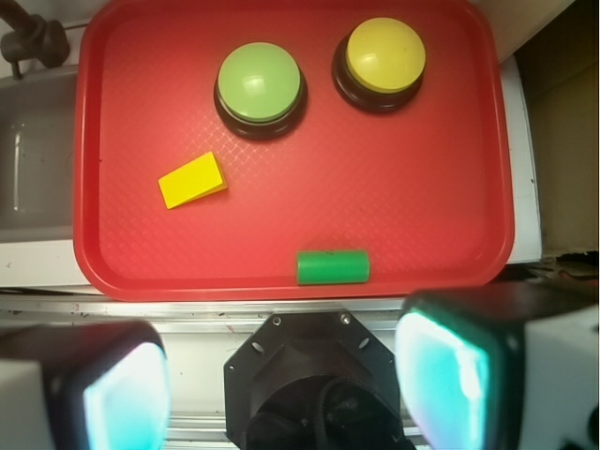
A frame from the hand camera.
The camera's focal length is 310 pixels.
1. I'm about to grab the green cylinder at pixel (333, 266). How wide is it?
3 cm
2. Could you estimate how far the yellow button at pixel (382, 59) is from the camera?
26 cm
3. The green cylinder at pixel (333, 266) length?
6 cm
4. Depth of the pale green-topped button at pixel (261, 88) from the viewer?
26 cm
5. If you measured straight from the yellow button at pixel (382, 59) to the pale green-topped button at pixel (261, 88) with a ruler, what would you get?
11 cm
